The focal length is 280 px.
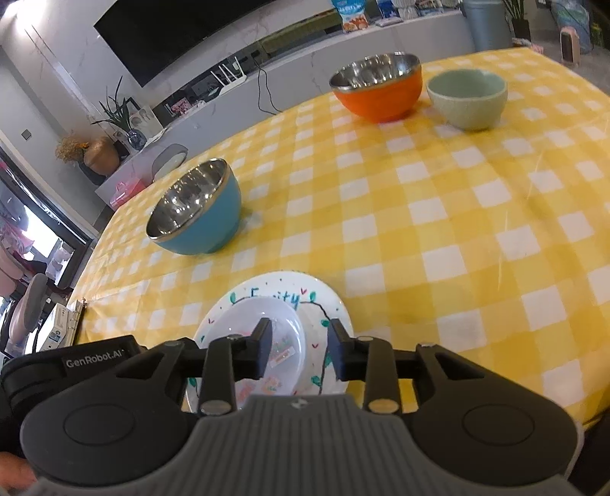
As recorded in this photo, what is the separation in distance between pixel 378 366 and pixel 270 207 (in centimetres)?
27.2

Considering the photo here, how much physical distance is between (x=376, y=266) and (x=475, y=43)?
166.5 centimetres

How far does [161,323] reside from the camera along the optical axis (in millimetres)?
298

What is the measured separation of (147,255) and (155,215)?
12.6 cm

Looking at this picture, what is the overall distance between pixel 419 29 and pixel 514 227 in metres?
1.573

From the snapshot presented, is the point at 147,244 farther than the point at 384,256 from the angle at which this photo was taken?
Yes

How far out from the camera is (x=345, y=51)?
124.0 centimetres

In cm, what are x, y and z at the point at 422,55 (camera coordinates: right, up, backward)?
(67.9, 112.4, -119.4)

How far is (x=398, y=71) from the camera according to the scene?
12.15 inches

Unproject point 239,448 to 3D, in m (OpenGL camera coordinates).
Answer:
(-0.011, -0.036, -0.044)

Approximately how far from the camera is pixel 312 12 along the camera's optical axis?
4.055 feet

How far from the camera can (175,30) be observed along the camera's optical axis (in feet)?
3.968

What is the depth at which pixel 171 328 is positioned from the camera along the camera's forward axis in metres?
0.285

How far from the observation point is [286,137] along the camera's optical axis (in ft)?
1.401

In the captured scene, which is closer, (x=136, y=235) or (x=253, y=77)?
(x=136, y=235)

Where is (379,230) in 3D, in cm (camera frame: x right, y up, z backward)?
(6.7, 2.2, -23.6)

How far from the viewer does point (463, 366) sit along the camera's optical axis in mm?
69

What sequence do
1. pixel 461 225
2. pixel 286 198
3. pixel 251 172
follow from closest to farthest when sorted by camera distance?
pixel 461 225
pixel 286 198
pixel 251 172

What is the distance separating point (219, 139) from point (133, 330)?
166.4 centimetres

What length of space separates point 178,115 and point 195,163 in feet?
5.420

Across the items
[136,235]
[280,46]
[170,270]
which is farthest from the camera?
[280,46]

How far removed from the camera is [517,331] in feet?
0.451

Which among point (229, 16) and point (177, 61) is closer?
point (229, 16)
